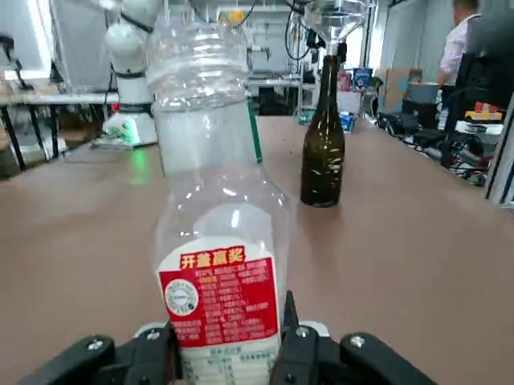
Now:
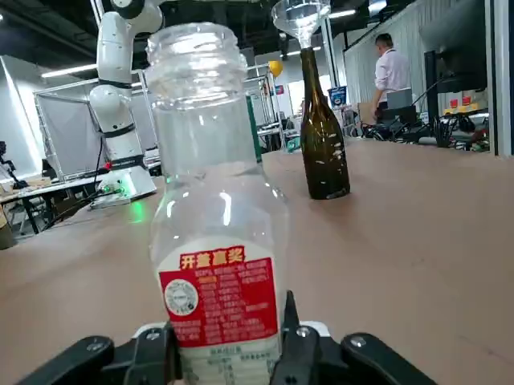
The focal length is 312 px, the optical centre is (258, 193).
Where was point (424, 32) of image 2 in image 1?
[472, 27]
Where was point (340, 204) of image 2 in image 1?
[324, 215]
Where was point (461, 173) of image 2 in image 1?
[445, 211]
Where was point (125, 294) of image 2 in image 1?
[112, 274]
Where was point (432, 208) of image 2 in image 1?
[402, 250]
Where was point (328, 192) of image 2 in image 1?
[317, 200]
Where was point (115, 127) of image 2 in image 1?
[127, 71]
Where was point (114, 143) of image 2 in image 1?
[124, 86]
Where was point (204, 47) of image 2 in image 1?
moved
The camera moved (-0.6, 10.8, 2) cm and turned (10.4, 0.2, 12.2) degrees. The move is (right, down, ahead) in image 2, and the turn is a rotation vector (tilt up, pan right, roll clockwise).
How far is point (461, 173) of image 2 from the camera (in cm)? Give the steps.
In image 1: (445, 211)
Lens distortion: small
Without the rotation = (445, 211) rotated by (-10.4, -0.2, -12.2) degrees = (452, 228)
Shift in y = 228 - 173 = 55 px
Pixels from centre = 228 - 193 = 35 px
Depth = (focal length × move down - pixels from centre × move ahead) / shift = (312 × 10.8 - 35 × 2) / 55 = (3369.6 - 70) / 55 = 3299.6 / 55 = 60.0 cm
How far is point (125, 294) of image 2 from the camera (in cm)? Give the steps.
In image 1: (112, 274)
Lens distortion: small
Without the rotation = (112, 274) rotated by (-10.4, -0.2, -12.2) degrees = (128, 371)
Shift in y = 371 - 294 = 77 px
Pixels from centre = 371 - 193 = 178 px
Depth = (focal length × move down - pixels from centre × move ahead) / shift = (312 × 10.8 - 178 × 2) / 77 = (3369.6 - 356) / 77 = 3013.6 / 77 = 39.1 cm
